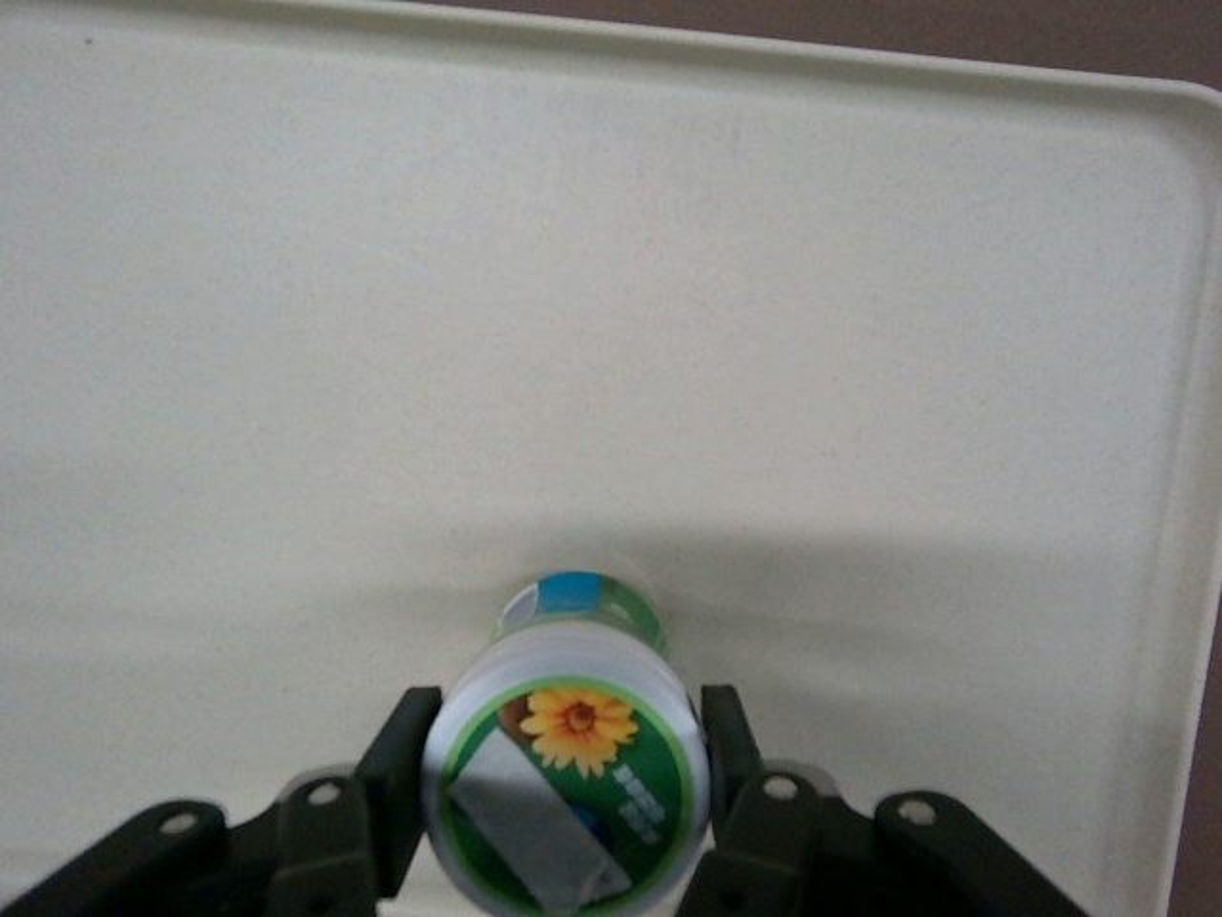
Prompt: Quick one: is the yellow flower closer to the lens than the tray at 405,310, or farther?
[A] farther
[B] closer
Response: [B] closer

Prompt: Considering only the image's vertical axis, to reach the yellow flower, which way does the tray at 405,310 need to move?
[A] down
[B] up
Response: [A] down

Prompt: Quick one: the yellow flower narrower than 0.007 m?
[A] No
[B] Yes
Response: [A] No

